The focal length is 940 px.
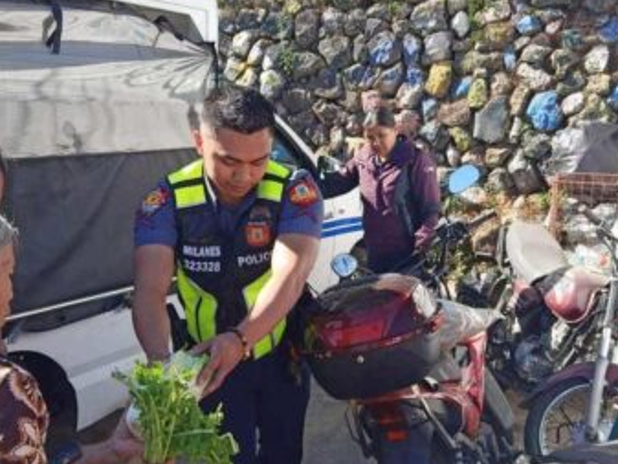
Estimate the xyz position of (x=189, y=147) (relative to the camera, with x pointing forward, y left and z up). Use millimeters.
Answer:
(4853, 621, 438)

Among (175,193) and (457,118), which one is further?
(457,118)

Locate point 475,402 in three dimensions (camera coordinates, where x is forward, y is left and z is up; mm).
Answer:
(3283, -578, -593)

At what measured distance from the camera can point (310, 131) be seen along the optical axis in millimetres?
10767

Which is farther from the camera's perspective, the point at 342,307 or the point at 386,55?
the point at 386,55

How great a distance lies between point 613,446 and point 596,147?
5242 mm

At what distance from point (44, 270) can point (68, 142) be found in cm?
63

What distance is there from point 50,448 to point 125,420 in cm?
18

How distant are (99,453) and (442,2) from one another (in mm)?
8690

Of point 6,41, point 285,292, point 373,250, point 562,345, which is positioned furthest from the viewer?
point 373,250

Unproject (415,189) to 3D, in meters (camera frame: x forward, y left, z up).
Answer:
(5.93, -0.66, 0.26)

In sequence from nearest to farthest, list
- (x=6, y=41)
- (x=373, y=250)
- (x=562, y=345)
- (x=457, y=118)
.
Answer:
1. (x=6, y=41)
2. (x=562, y=345)
3. (x=373, y=250)
4. (x=457, y=118)

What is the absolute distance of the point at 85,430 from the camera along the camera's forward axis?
4061mm

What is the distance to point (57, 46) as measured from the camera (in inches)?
150

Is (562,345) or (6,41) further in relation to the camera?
(562,345)

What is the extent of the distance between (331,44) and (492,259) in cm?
394

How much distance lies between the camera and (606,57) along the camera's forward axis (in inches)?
369

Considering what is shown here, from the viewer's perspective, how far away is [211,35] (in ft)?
16.6

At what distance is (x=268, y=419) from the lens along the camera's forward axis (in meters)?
3.12

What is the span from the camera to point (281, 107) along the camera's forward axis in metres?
10.9

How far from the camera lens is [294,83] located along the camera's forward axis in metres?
10.8

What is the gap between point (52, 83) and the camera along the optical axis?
3.94 metres

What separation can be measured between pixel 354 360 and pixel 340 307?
0.18 m
